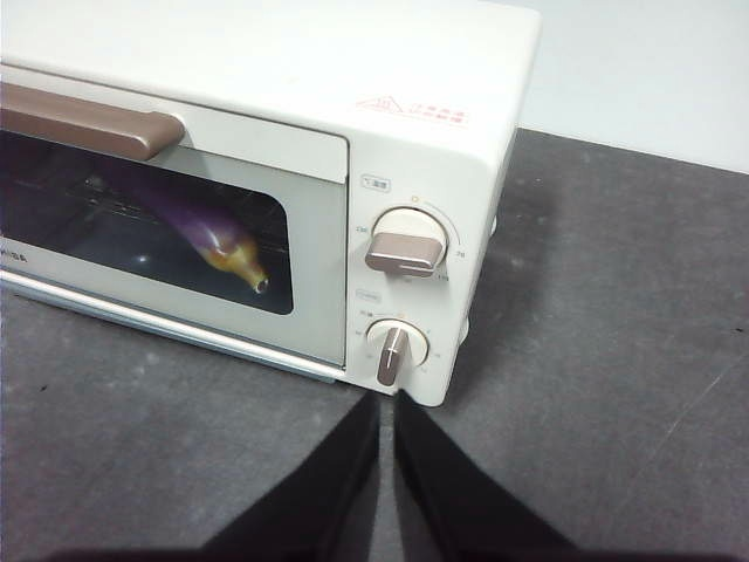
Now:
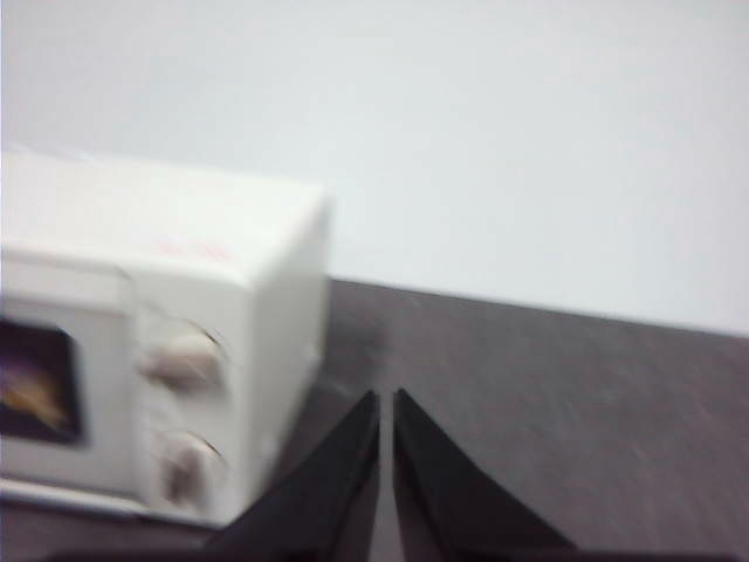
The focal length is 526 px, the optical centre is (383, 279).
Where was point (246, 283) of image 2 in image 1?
[490, 160]
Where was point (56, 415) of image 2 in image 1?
[262, 281]
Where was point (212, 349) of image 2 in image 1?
[437, 233]
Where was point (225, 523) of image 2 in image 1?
[422, 397]
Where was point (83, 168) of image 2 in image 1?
out of view
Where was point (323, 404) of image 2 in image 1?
[496, 274]
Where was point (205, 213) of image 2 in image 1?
[413, 59]
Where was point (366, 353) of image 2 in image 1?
[539, 218]
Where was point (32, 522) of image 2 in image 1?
[234, 371]
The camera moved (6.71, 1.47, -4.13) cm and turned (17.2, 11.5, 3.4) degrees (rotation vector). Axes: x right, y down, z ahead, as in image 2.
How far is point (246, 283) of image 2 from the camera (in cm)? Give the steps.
In image 1: (490, 160)
Lens distortion: small
With the camera's turn undone = (490, 160) rotated by (-17.2, -11.5, -3.4) degrees = (379, 318)
Disparity in x = 379 − 246 = 133 px
Pixels from centre = 379 − 383 = -4 px
Depth = (focal length × move right − pixels from centre × move ahead) ÷ disparity = (526 × 6.71 − (-4) × (-4.13)) ÷ 133 = (3529.46 − 16.52) ÷ 133 = 3512.94 ÷ 133 = 26.4 cm
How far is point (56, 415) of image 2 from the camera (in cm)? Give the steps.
In image 1: (262, 281)
Lens distortion: small
With the camera's turn undone = (262, 281) rotated by (-17.2, -11.5, -3.4) degrees = (139, 463)
Disparity in x = 139 − 56 = 83 px
Pixels from centre = 139 − 383 = -244 px
Depth = (focal length × move right − pixels from centre × move ahead) ÷ disparity = (526 × 6.71 − (-244) × (-4.13)) ÷ 83 = (3529.46 − 1007.72) ÷ 83 = 2521.74 ÷ 83 = 30.4 cm
